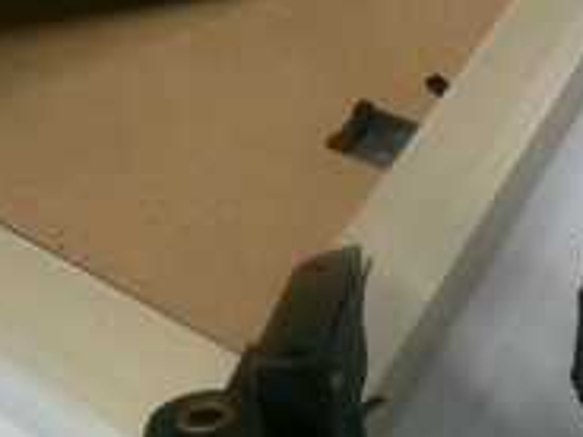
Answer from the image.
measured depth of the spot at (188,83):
17.8 cm
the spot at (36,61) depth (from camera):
20.0 cm
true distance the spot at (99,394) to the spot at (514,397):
7.3 cm
